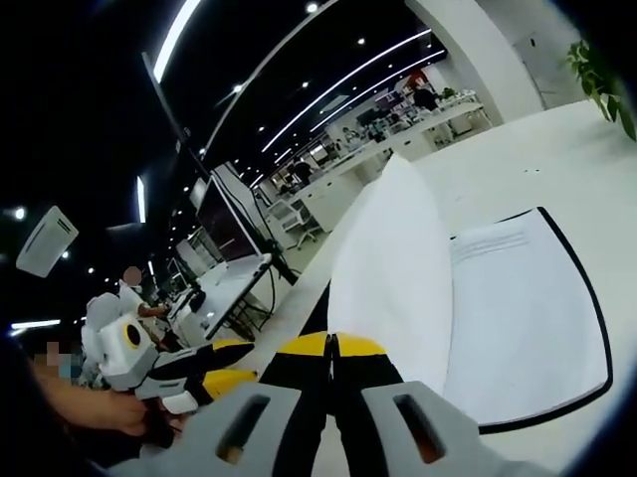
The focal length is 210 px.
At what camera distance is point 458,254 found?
11.16 inches

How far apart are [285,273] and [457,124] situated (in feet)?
15.501

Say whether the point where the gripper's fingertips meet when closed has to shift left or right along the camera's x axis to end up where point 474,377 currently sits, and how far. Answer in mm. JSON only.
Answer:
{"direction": "right", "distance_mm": 138}

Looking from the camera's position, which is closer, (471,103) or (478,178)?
(478,178)

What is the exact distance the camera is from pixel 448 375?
6.15 inches

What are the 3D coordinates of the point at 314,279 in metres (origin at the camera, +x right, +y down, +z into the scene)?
(-0.035, 0.100, 0.566)

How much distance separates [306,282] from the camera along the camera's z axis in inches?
22.99

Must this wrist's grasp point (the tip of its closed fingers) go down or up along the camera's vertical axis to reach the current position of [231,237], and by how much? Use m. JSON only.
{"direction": "up", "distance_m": 0.079}

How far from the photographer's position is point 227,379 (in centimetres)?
13.8

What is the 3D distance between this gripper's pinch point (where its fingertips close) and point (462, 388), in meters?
0.147

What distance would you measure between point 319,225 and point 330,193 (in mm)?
545

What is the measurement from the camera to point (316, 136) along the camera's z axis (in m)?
5.551

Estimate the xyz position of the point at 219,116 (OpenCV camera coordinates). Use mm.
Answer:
(-1783, -2101, 2693)

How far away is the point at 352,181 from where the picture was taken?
275.1cm

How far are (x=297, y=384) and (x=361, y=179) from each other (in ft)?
10.557

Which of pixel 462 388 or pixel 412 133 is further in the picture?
pixel 412 133

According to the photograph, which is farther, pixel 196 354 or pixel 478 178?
pixel 478 178

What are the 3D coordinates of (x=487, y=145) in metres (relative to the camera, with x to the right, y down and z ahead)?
(0.585, -0.357, 0.539)

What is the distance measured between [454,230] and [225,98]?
11.401ft

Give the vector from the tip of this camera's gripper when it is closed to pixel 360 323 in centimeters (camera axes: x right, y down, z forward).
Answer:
(1.8, -1.0, 0.1)

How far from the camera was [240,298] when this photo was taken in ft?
1.445

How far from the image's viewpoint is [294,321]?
45.0cm

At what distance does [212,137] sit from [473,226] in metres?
3.985

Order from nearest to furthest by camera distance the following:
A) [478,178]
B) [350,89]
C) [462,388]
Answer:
[462,388] → [478,178] → [350,89]

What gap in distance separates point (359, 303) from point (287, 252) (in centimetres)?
363.8

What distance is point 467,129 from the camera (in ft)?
10.793

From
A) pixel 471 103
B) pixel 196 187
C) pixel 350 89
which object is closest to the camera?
pixel 471 103
